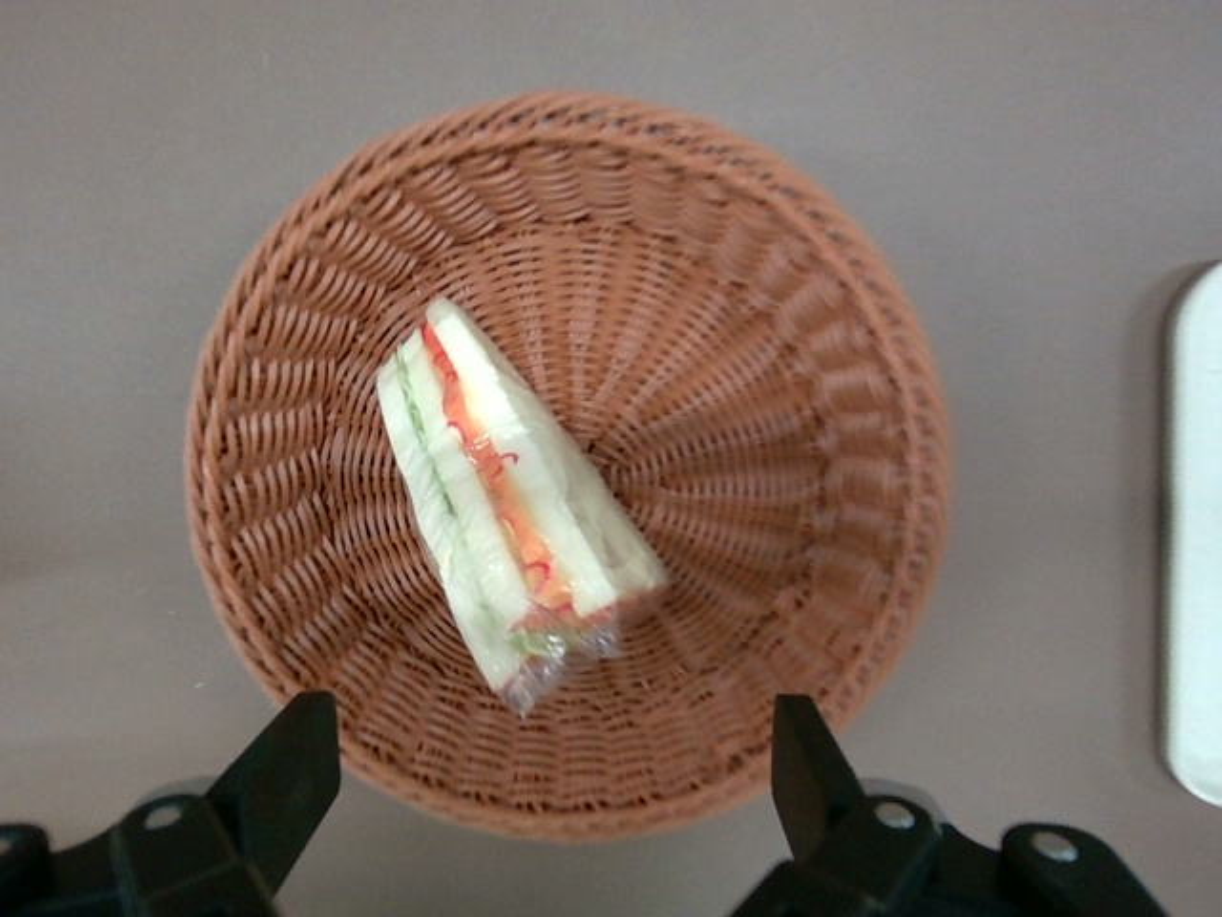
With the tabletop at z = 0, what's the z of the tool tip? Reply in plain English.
The drop is 180 mm.

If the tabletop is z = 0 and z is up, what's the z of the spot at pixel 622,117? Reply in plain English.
It's 57 mm up.

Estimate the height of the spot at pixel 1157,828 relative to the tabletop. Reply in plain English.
Its height is 0 mm.

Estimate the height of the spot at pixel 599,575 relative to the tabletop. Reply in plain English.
It's 123 mm up.

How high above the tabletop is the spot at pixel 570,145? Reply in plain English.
It's 52 mm up.

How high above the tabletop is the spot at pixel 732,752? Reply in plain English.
It's 46 mm up.

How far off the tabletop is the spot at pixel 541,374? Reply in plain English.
Its height is 17 mm.

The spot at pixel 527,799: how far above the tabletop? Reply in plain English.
It's 47 mm up.

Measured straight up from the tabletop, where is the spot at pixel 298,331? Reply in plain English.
It's 35 mm up.

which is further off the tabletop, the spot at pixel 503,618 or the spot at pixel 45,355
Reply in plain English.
It's the spot at pixel 503,618.

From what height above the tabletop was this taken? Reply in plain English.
It's 331 mm up.

